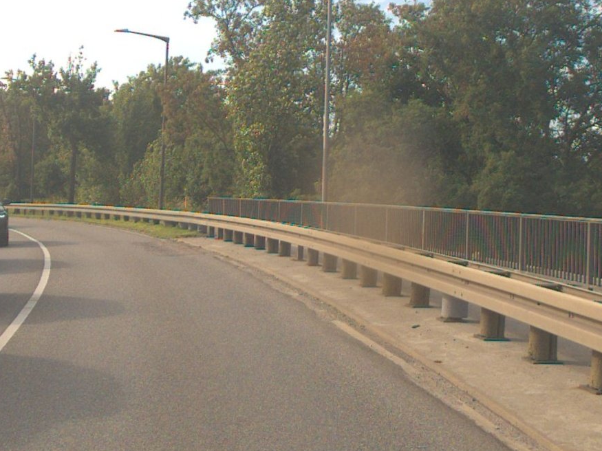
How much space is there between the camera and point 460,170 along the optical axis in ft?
109

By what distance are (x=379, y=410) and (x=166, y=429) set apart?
1.55 m

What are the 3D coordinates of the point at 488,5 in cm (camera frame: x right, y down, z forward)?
(528, -591, 3145)

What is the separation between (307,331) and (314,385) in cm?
315

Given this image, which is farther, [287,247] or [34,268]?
[287,247]

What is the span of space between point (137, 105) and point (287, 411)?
6367 cm

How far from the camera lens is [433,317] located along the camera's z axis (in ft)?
39.1

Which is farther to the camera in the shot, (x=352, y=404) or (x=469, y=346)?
(x=469, y=346)

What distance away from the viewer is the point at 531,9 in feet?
110

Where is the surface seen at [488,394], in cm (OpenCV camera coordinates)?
(131, 113, 792)

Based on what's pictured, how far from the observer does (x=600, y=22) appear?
3285 centimetres

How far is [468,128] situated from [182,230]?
895cm

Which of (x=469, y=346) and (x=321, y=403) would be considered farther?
(x=469, y=346)

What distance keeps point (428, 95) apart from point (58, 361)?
28.5 m

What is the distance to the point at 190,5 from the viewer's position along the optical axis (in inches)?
1725

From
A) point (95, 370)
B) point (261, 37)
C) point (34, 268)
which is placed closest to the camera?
point (95, 370)

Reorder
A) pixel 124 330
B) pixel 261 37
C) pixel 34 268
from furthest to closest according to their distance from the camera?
pixel 261 37 > pixel 34 268 > pixel 124 330

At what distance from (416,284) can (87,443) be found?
688 cm

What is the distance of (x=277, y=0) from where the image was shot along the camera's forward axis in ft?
125

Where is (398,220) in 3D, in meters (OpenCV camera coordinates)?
(2.11, -0.11, 24.21)

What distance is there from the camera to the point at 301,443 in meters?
6.73

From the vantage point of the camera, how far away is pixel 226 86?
43.3 meters

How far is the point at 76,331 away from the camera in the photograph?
11.9 m
